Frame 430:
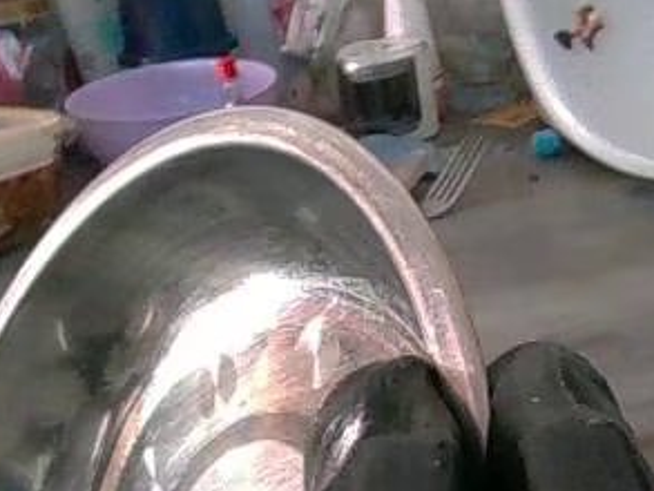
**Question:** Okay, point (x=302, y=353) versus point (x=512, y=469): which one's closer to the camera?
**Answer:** point (x=512, y=469)

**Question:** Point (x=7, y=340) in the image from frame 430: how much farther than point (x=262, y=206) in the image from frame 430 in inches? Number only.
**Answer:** 1.1

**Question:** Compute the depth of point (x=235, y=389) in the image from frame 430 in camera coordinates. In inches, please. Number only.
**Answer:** 6.7

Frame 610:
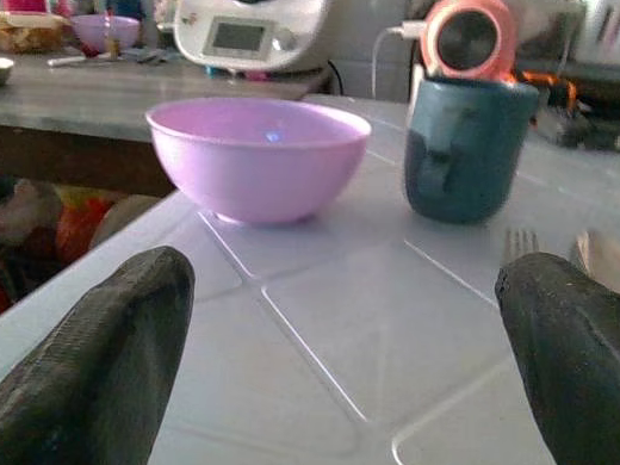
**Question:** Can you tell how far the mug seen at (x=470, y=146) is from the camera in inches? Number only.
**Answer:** 11.7

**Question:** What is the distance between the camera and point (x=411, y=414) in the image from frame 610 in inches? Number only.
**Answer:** 6.8

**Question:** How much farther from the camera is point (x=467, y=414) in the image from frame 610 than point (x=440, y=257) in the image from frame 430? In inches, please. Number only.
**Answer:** 3.0

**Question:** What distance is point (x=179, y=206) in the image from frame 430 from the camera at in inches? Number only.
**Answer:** 6.3

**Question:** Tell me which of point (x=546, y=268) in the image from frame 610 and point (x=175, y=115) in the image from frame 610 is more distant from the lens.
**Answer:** point (x=175, y=115) in the image from frame 610

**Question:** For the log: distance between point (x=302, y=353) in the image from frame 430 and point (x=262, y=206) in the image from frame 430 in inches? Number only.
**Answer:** 1.1

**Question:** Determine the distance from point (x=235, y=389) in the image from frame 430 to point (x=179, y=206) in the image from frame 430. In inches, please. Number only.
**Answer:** 1.4

